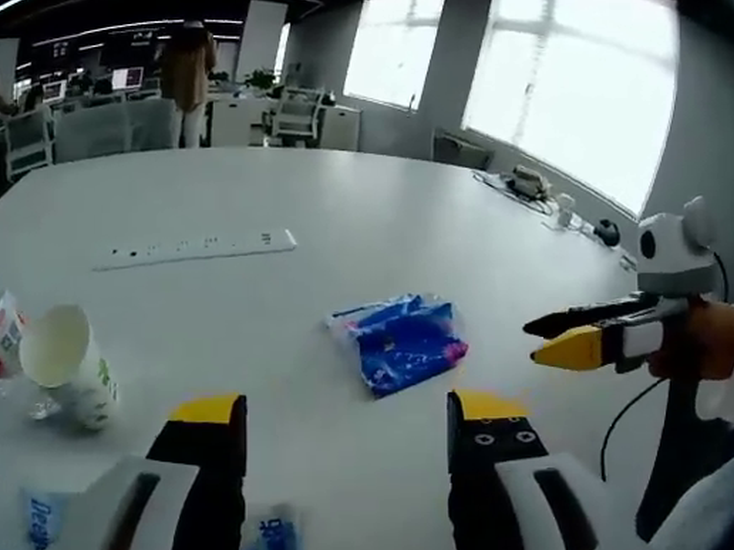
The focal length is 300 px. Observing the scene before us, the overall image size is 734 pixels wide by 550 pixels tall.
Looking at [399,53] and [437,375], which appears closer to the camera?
[437,375]

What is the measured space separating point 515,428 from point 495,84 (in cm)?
283.1

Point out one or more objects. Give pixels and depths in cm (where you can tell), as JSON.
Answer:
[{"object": "blue packet", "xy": [399, 341], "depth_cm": 30.0}, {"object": "paper cup", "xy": [68, 367]}]

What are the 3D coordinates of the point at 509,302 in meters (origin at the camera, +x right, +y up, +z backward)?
(0.226, -0.044, -0.437)

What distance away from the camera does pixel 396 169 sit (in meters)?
0.94

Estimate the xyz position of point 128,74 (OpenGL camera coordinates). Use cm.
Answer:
(-231.7, 197.1, -173.8)

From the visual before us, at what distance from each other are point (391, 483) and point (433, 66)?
333.0 cm

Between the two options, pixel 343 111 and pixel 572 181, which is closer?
pixel 572 181

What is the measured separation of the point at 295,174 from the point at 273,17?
221.73 inches

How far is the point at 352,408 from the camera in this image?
236 millimetres

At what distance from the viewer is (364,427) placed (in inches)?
8.83

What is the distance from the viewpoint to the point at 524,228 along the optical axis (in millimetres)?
787

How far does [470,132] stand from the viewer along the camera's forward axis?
2.38 meters

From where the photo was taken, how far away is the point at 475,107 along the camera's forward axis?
230.6cm

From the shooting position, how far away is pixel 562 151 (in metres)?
1.76

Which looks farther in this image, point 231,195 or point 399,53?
point 399,53

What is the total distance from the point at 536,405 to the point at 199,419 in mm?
328

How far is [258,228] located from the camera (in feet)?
1.43
